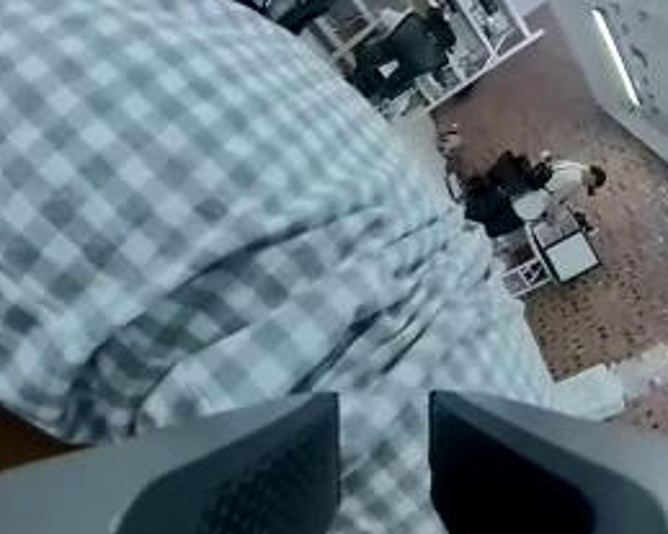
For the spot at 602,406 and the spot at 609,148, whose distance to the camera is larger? the spot at 609,148
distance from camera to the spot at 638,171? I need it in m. 3.38 meters
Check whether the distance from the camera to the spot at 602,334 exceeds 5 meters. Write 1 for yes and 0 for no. 0
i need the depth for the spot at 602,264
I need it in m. 3.20 meters
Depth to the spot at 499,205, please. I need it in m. 3.43 meters
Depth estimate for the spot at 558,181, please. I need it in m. 3.15 meters
